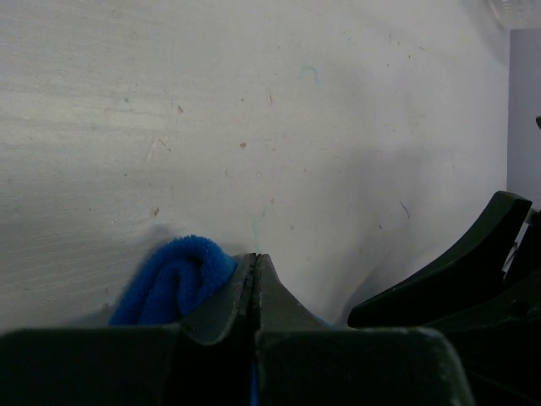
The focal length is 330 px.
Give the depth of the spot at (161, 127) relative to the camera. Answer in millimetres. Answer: Roughly 121 mm
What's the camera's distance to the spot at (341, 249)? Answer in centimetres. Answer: Roughly 21.0 cm
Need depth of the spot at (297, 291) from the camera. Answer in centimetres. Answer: Roughly 18.0 cm
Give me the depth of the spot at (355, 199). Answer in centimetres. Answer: Roughly 21.9 cm
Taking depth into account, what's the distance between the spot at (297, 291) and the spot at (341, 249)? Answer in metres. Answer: Roughly 0.047 m
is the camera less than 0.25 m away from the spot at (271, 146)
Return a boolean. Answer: True
